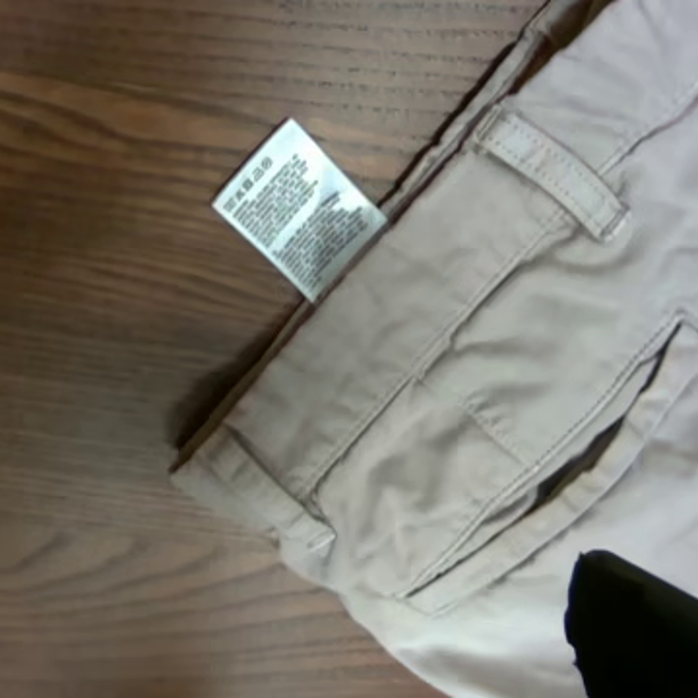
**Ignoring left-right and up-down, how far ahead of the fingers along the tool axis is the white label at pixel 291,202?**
13.3cm

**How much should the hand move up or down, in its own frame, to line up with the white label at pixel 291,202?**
2.6cm up

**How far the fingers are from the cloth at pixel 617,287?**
18.3cm

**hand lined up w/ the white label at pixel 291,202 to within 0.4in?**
no

